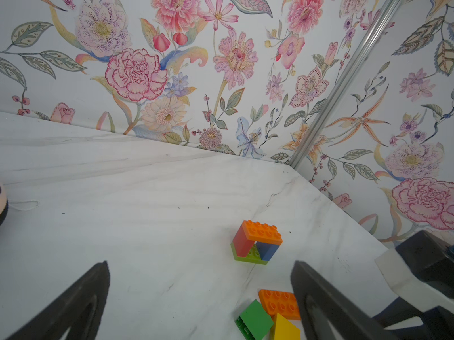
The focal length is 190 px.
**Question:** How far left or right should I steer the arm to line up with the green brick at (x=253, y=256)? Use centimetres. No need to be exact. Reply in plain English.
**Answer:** For the fingers to line up with the green brick at (x=253, y=256), the hand should shift 9cm right.

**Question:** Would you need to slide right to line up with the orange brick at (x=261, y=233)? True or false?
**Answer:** True.

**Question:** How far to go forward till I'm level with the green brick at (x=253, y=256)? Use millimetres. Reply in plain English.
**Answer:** Ignoring sideways offset, the green brick at (x=253, y=256) is ahead of the fingertips along the gripper's pointing direction by 164mm.

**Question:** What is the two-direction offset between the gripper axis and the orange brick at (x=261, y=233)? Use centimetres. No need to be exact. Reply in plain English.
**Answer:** The alignment correction needed for the orange brick at (x=261, y=233) in gripper coordinates is 10cm right and 14cm down.

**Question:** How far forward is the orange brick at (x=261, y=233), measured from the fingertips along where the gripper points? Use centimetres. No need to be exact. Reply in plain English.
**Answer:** Measured along the approach axis, the fingertips are short of the orange brick at (x=261, y=233) by 17cm.

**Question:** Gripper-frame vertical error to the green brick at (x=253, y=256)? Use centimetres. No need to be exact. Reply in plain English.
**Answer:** For the arm to point straight at the green brick at (x=253, y=256), its up/down shift in the tool frame is 19cm down.

